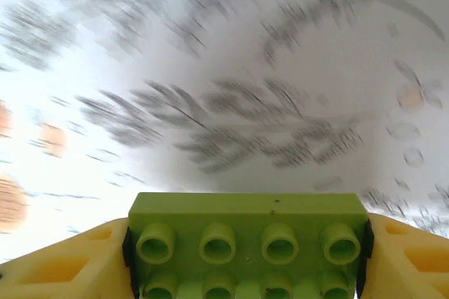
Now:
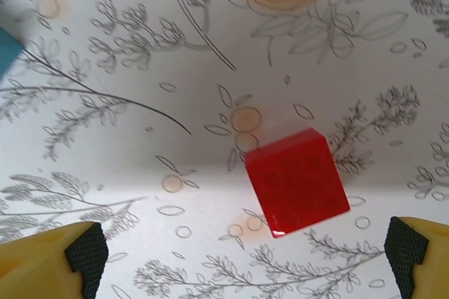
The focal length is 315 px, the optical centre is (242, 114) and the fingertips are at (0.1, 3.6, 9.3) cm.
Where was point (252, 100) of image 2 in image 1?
out of view
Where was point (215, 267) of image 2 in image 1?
[443, 199]
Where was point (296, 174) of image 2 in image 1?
out of view
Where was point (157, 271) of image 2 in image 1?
[373, 200]
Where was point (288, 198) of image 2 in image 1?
out of view
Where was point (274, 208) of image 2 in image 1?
out of view
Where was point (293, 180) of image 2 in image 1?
out of view
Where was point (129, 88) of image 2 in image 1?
out of view
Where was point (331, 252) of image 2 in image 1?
out of view
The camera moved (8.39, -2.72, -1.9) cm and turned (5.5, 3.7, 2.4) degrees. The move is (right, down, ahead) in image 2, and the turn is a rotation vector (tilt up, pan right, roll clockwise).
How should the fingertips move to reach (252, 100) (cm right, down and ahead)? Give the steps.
Same point in image 1: out of view, so can't triangulate
Estimated depth ≈ 13.2 cm
Right of the camera = (x - centre x) × depth / focal length = (252 - 242) × 13.2 / 315 = 0.4 cm
Down from the camera = (y - centre y) × depth / focal length = (100 - 114) × 13.2 / 315 = -0.6 cm
From the fingertips = (right, down, depth) - fingertips = (0.4, -0.6, 13.2) - (0.1, 3.6, 9.3) = (0.3, -4.2, 3.9) cm
Would the fingertips close on that exact spot? no
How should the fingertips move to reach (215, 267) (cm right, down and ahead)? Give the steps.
Same point in image 1: (443, 199)
Lens distortion: small
Without the rotation = (443, 199) rotated by (-5.5, -3.7, -2.4) degrees = (425, 220)
Parallax in x = 425 - 215 = 210 px
Pixels from centre = 425 - 242 = 183 px
Depth = (focal length × move right - pixels from centre × move ahead) / parallax = (315 × 8.39 - 183 × (-1.9)) / 210 = (2642.85 - (-347.7)) / 210 = 2990.55 / 210 = 14.2 cm
Right of the camera = (x - centre x) × depth / focal length = (215 - 242) × 14.2 / 315 = -1.2 cm
Down from the camera = (y - centre y) × depth / focal length = (267 - 114) × 14.2 / 315 = 6.9 cm
From the fingertips = (right, down, depth) - fingertips = (-1.2, 6.9, 14.2) - (0.1, 3.6, 9.3) = (-1.3, 3.3, 4.9) cm
Would the fingertips close on that exact spot? no
